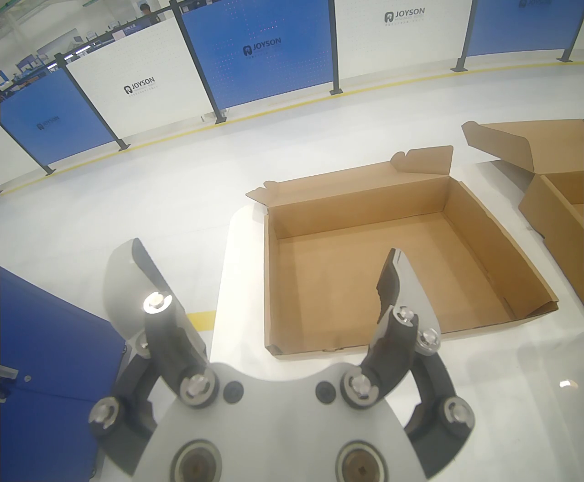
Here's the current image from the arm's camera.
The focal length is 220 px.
How far away does pixel (110, 222) sit from the point where this was shot?
=> 191 centimeters
Looking at this photo, what's the depth of pixel (208, 124)?
=> 283 centimeters
Find the distance between pixel (356, 9) and the camera.
=> 197 centimeters
Would you say pixel (305, 322) lies more than 18 centimeters from where the camera is?
=> Yes
From where this photo was taken, how far away is pixel (81, 198)?
=> 233 centimeters
distance camera pixel (121, 197)
=> 213 centimeters
